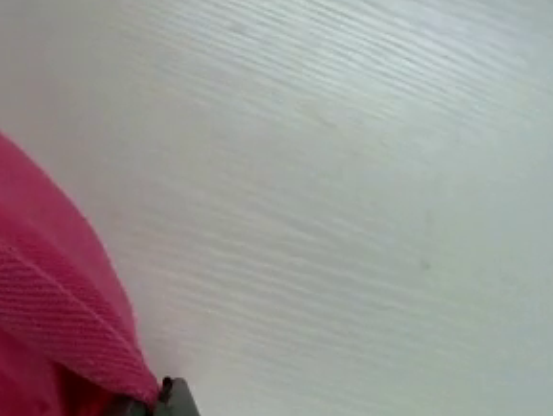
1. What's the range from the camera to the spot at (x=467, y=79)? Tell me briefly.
12.7 inches.
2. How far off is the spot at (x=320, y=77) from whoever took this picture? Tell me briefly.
It's 12.3 inches away.
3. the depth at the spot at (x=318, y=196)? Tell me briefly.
It's about 12.5 inches away.
